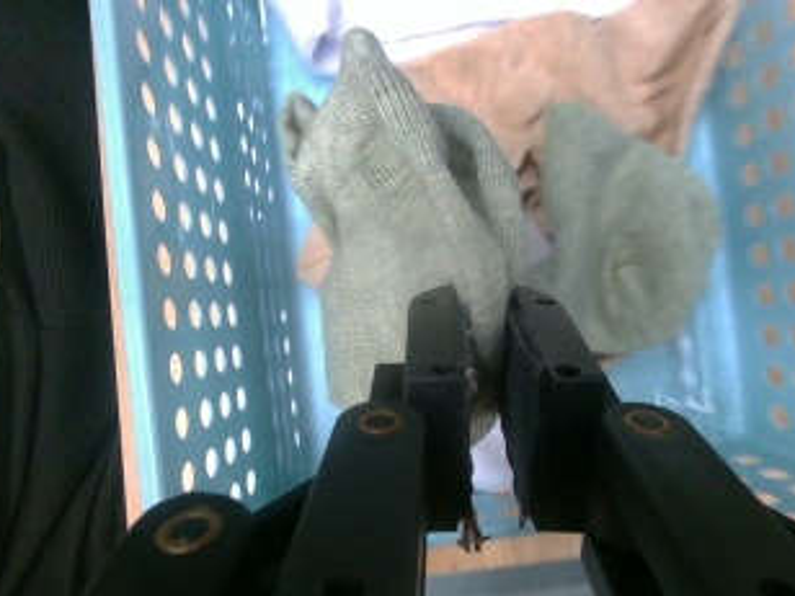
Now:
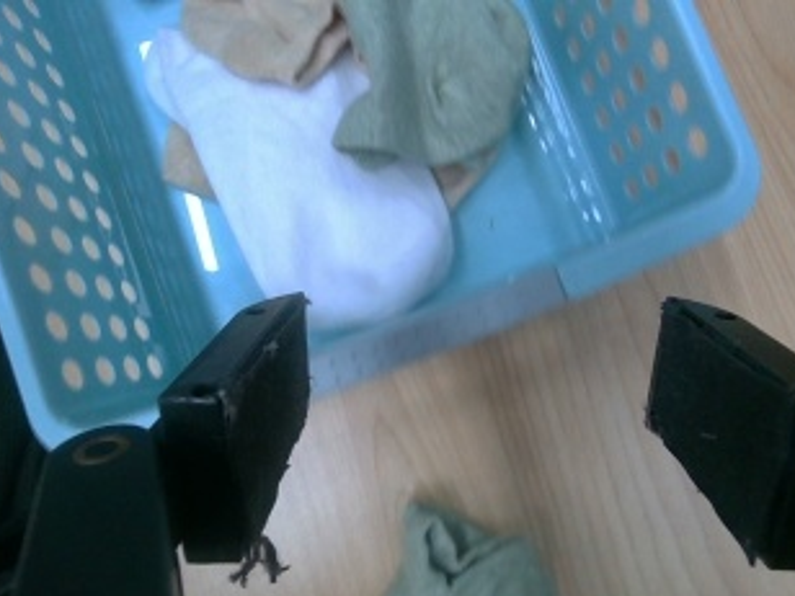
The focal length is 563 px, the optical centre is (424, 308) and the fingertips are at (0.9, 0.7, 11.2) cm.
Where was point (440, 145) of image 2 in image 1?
[601, 334]
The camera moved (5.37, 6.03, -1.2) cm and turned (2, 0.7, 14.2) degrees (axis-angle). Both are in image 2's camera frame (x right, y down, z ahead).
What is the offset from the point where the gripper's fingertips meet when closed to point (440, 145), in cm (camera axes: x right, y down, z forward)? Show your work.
Same point in image 1: (601, 334)
Lens distortion: small
Without the rotation = (601, 334) rotated by (-2, -0.7, -14.2) degrees = (597, 310)
Shift in y = 310 - 145 = 165 px
Pixels from centre = 310 - 308 = 2 px
Depth = (focal length × move down - pixels from centre × move ahead) / shift = (563 × 6.03 - 2 × (-1.2)) / 165 = (3394.89 - (-2.4)) / 165 = 3397.29 / 165 = 20.6 cm
Right of the camera = (x - centre x) × depth / focal length = (440 - 424) × 20.6 / 563 = 0.6 cm
Down from the camera = (y - centre y) × depth / focal length = (145 - 308) × 20.6 / 563 = -6.0 cm
Offset = (right, down, depth) - fingertips = (0.6, -6.0, 20.6) - (0.9, 0.7, 11.2) = (-0.3, -6.7, 9.4) cm
Between the fingers? no
